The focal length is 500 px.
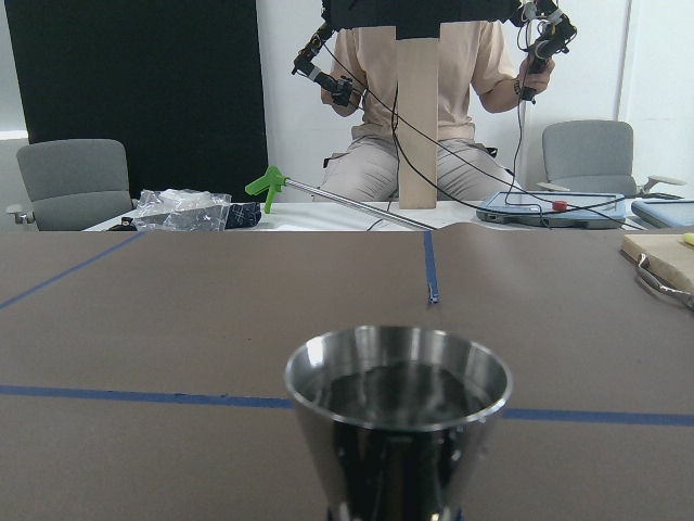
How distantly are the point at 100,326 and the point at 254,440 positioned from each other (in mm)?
222

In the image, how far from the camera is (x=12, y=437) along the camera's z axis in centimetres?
28.7

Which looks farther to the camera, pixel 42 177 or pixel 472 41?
pixel 42 177

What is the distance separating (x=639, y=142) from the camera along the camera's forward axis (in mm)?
2411

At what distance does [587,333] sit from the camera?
1.251ft

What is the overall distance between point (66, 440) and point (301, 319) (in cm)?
19.2

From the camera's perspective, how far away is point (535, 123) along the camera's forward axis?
95.46 inches

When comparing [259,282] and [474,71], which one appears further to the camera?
[474,71]

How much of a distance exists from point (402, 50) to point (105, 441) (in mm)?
1095

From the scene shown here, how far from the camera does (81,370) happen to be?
0.357m

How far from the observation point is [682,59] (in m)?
2.278

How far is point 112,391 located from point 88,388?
1.8 centimetres

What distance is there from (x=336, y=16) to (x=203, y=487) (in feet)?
3.741

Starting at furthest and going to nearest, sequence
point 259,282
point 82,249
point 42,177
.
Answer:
point 42,177 → point 82,249 → point 259,282

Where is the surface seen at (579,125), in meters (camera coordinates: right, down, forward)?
(1.045, -0.622, 2.271)

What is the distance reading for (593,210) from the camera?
1.019 meters

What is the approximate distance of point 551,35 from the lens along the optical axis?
1162mm

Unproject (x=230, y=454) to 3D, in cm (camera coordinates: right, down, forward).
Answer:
(-6.2, 10.1, 26.8)

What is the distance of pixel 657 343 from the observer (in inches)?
14.27

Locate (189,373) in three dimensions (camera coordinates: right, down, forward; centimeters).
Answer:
(-10.9, 7.6, 34.8)

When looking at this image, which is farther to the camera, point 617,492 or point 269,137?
point 269,137

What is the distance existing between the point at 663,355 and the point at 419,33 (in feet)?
3.261

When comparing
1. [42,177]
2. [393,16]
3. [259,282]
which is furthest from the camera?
[42,177]
